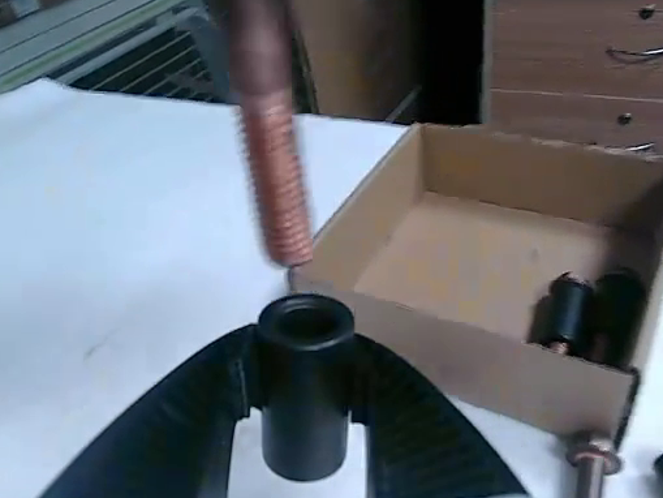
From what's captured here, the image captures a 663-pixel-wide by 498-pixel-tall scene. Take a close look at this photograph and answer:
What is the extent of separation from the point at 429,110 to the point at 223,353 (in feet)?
5.33

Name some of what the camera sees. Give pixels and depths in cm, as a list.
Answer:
- black sleeve (306, 408): 12.7 cm

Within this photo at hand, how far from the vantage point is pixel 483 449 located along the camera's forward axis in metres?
0.10

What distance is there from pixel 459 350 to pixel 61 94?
1.906 ft

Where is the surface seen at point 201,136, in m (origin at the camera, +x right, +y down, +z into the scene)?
(-0.116, -0.101, 0.526)

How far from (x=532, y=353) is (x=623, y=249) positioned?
138 millimetres

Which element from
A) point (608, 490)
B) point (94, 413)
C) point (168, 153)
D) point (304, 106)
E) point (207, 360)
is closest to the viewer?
point (207, 360)

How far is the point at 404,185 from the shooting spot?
1.216 ft

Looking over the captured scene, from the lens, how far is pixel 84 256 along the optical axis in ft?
1.32

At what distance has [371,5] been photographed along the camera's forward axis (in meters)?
1.28

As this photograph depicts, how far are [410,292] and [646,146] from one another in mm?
985

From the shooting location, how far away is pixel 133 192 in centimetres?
46.1

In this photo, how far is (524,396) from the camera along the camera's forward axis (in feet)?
0.82

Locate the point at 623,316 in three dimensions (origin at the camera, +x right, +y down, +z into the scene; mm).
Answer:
(136, 31, 277)

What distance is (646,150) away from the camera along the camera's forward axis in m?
1.12

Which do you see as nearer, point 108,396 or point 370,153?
point 108,396

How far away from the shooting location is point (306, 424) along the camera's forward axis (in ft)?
0.42

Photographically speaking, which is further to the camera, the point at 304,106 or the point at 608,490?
the point at 304,106
